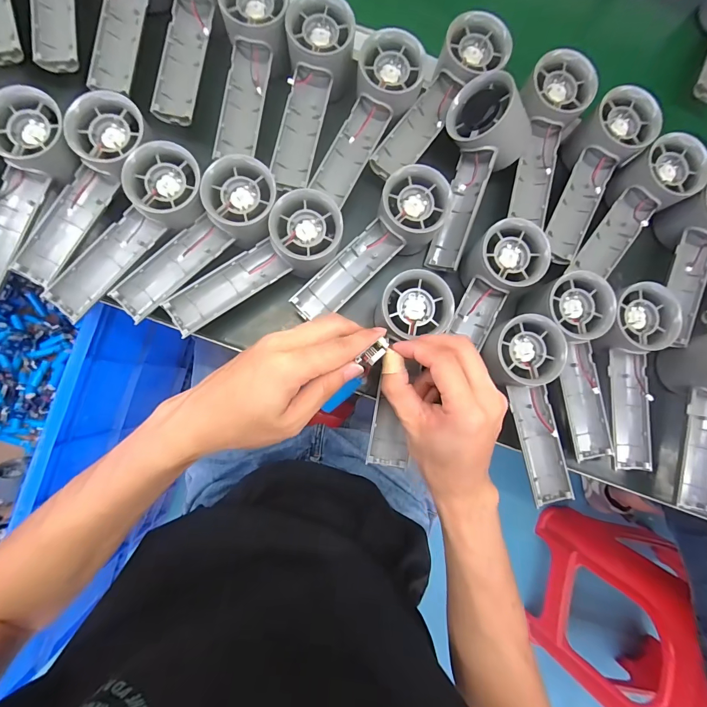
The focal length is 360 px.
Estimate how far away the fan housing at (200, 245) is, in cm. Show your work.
Opposite edges: (260, 162), (136, 322)
True span: about 16.5 cm
Span in the image = sqrt((260 - 136)^2 + (322 - 162)^2) = 202 px
Depth = focal length * true span / span in the image = 360 * 16.5 / 202 = 29.4 cm
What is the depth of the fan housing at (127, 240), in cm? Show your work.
Opposite edges: (193, 156), (49, 301)
True span: about 16.4 cm
Span in the image = sqrt((193 - 49)^2 + (301 - 156)^2) = 204 px
Depth = focal length * true span / span in the image = 360 * 16.4 / 204 = 28.9 cm
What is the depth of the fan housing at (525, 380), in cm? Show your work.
Opposite edges: (507, 320), (571, 499)
True span: about 15.7 cm
Span in the image = sqrt((571 - 507)^2 + (499 - 320)^2) = 190 px
Depth = focal length * true span / span in the image = 360 * 15.7 / 190 = 29.7 cm
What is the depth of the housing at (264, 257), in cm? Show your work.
Opposite edges: (171, 320), (336, 206)
True span: about 16.6 cm
Span in the image = sqrt((336 - 171)^2 + (320 - 206)^2) = 201 px
Depth = focal length * true span / span in the image = 360 * 16.6 / 201 = 29.7 cm
